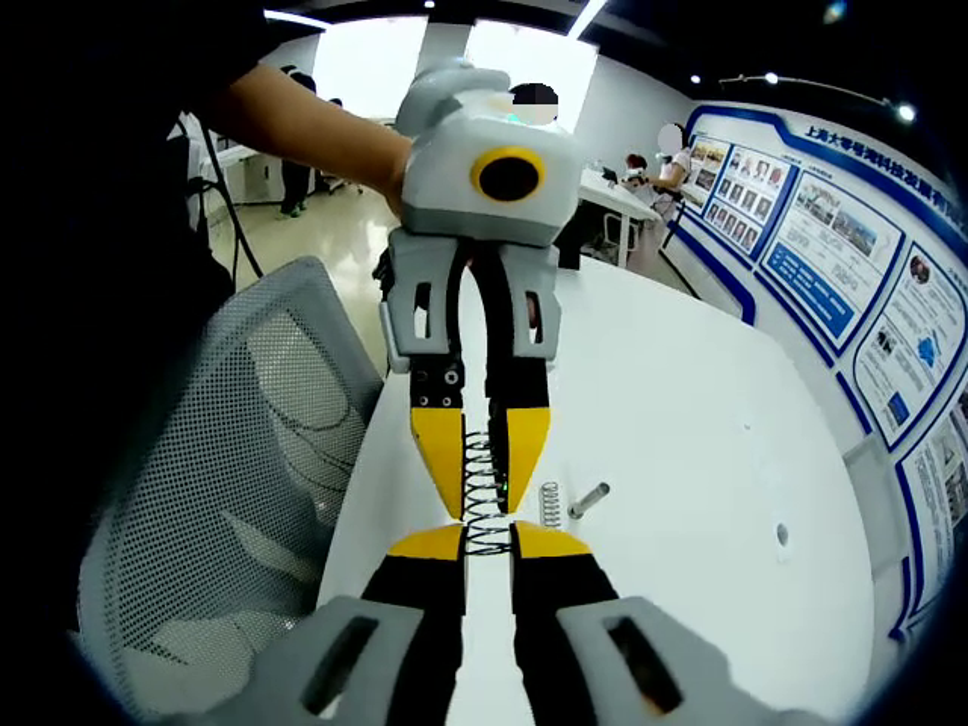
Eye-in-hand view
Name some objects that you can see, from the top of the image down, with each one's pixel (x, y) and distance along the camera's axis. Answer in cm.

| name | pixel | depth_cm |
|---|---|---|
| blue white wall poster | [708, 156] | 245.7 |
| metal cylinder pin | [577, 510] | 27.6 |

